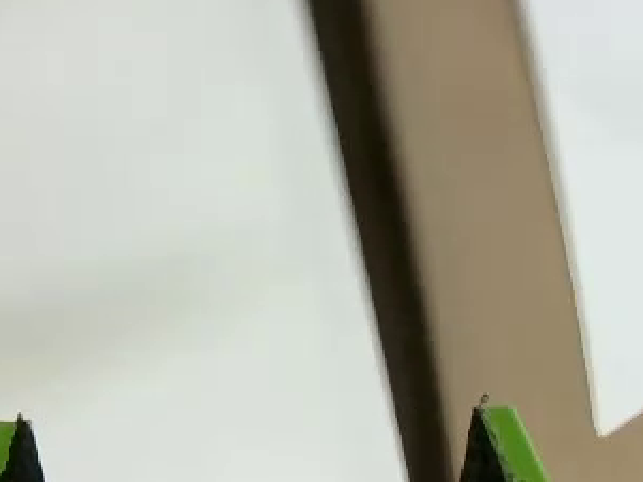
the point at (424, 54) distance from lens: 12.2 in
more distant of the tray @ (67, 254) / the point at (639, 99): The point at (639, 99)
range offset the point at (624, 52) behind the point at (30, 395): 3.5 in
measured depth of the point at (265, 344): 11.7 in
